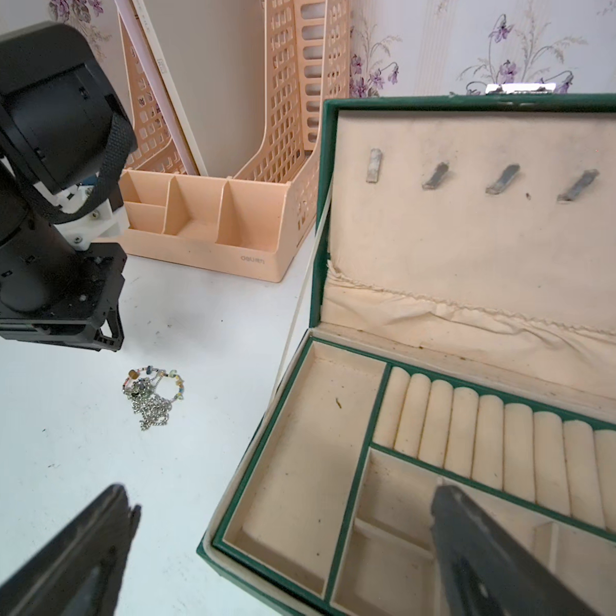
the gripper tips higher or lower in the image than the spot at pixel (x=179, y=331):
Lower.
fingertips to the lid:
Right: 18.2 cm, up: 0.7 cm, forward: 15.2 cm.
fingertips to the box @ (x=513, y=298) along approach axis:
15.9 cm.
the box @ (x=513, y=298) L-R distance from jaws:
Right: 16.6 cm.
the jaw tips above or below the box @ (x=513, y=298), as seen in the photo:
Below.
